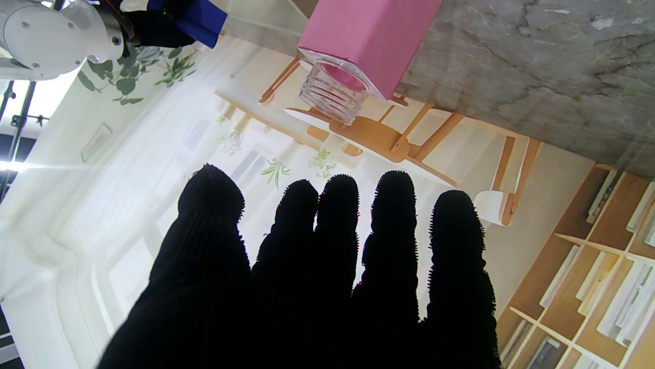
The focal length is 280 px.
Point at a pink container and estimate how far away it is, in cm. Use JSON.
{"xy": [362, 35], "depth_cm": 16.6}
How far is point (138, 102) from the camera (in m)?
0.898
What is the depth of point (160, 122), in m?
0.808
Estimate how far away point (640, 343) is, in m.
0.284
